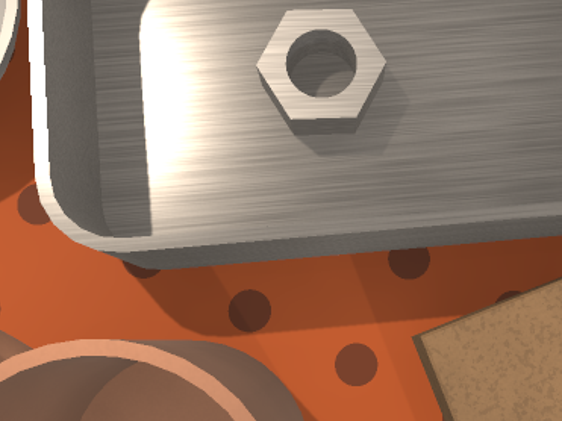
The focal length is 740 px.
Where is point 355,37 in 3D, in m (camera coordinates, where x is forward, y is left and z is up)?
(0.215, -0.022, 0.049)

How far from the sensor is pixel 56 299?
9.01 inches

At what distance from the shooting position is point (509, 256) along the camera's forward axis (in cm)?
22.1

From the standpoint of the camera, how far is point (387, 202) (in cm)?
22.4

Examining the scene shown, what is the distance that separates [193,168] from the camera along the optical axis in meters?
0.230

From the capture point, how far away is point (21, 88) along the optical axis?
0.791 ft

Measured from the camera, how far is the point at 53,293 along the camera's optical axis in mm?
229

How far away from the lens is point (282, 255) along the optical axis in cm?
21.5

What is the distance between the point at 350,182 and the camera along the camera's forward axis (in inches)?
8.88

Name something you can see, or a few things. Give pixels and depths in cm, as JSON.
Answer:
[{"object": "tray", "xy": [461, 112], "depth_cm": 22.7}, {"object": "nut", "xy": [308, 41], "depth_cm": 22.3}]
